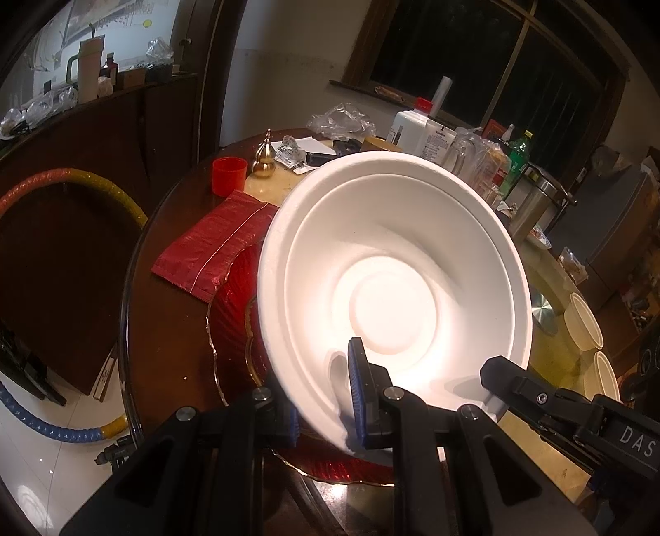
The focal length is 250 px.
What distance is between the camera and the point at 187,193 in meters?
0.319

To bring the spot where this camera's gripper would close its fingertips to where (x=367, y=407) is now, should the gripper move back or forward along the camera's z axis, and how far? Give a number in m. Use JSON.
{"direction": "back", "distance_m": 0.057}

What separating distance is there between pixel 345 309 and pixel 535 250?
81.3 centimetres

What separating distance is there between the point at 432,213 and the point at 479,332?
7.9cm

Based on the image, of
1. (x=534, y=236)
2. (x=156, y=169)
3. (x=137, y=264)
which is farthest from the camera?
(x=156, y=169)

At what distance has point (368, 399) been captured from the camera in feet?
0.251

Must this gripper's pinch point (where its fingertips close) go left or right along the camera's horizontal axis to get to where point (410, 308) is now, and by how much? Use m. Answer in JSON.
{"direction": "right", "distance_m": 0.051}

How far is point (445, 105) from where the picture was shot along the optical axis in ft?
3.901

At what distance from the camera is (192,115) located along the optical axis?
1010 millimetres

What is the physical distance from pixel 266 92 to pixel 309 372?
1.765 meters

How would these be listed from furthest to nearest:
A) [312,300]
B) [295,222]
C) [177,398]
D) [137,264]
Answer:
[137,264] → [177,398] → [312,300] → [295,222]

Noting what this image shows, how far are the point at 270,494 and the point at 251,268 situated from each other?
0.545ft

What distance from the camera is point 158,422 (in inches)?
5.52

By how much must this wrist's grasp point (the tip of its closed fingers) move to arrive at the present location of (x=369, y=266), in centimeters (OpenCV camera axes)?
(2.5, -4.3, 1.8)

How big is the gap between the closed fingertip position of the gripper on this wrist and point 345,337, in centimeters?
1.1

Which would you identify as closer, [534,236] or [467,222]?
[467,222]

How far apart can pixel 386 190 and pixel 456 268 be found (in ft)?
0.226

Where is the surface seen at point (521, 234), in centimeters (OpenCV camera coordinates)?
(51.3, -11.8, 52.3)

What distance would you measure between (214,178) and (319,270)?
0.932 feet

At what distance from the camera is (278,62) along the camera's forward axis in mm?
1128

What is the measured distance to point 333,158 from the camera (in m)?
0.473

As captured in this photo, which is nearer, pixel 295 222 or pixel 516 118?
pixel 295 222

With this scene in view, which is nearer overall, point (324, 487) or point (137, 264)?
point (324, 487)

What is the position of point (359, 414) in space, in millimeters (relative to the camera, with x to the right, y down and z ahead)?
(10, 43, 73)

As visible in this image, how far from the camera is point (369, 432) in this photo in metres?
0.064

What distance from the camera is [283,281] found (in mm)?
92

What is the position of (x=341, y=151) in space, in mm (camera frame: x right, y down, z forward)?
(34, -300, 541)
